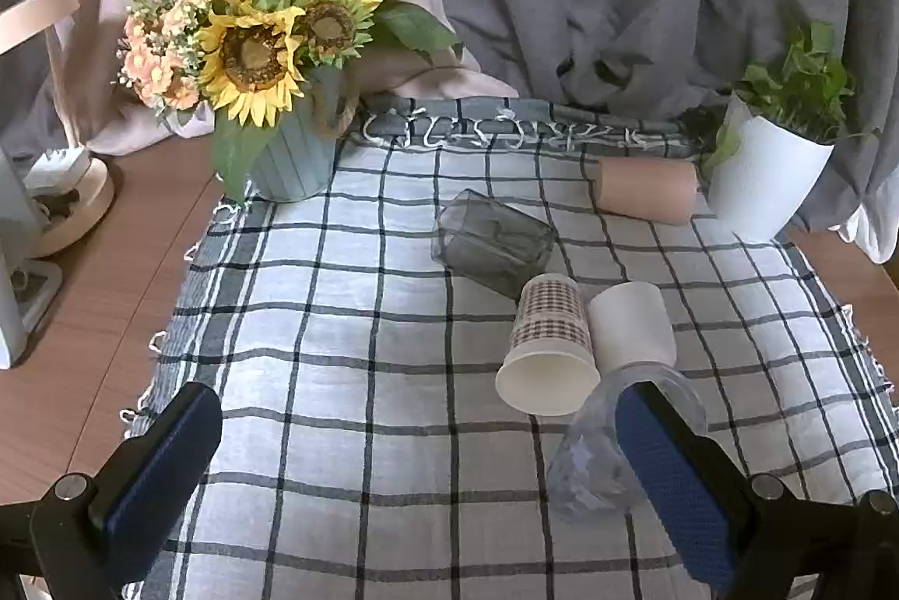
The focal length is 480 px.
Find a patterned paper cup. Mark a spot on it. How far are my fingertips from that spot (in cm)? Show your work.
Where the fingertips would meet: pixel (417, 375), depth ≈ 13.1 cm
Patterned paper cup: pixel (545, 345), depth ≈ 29.8 cm
Ahead = object depth - fingertip depth = 29.8 - 13.1 = 16.7 cm
Right of the fingertips ≈ 8.2 cm
Down from the fingertips ≈ 2.6 cm
Straight-line distance = √(ahead² + right² + down²) = √(16.7² + 8.2² + 2.6²) = 18.8 cm
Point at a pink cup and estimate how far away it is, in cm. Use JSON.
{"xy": [647, 189], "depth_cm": 46.0}
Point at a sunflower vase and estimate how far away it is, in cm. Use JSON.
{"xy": [288, 88], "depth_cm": 33.0}
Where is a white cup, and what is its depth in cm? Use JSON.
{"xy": [630, 330], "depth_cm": 32.0}
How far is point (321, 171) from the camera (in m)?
0.51
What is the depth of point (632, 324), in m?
0.32
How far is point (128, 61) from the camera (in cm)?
30.8
